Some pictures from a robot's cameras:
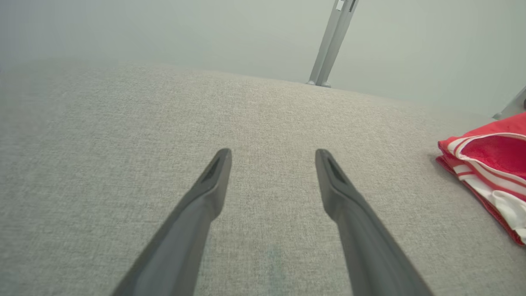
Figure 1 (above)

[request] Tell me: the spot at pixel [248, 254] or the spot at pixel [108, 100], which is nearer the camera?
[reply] The spot at pixel [248, 254]
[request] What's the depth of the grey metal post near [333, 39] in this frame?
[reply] Roughly 0.615m
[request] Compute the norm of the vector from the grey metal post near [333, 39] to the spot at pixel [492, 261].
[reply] Roughly 0.619m
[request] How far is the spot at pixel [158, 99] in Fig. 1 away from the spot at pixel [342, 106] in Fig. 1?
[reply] Roughly 0.248m
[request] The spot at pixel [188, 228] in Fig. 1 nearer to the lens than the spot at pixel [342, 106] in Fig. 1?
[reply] Yes
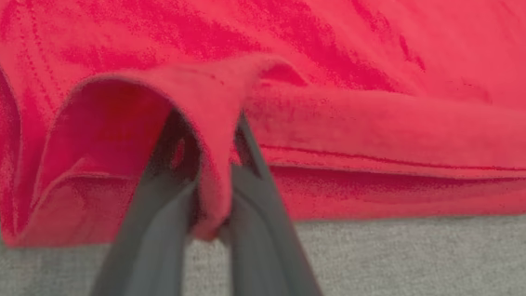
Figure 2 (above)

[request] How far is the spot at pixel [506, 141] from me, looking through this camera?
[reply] Roughly 0.222m
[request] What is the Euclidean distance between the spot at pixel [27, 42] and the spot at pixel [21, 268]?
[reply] Roughly 0.066m
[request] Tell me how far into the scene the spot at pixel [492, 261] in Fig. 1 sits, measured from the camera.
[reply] Roughly 0.162m
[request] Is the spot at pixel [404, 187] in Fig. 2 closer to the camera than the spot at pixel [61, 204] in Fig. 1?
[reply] No
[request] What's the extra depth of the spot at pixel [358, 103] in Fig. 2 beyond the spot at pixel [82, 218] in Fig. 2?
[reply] Roughly 0.054m
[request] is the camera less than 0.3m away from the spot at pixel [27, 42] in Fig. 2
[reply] Yes
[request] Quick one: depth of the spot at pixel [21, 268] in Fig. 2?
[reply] Roughly 0.117m
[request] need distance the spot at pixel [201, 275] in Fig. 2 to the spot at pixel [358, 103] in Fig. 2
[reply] Roughly 0.084m
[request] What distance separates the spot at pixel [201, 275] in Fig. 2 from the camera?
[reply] Roughly 0.145m
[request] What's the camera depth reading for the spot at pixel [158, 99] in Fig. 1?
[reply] Roughly 0.244m
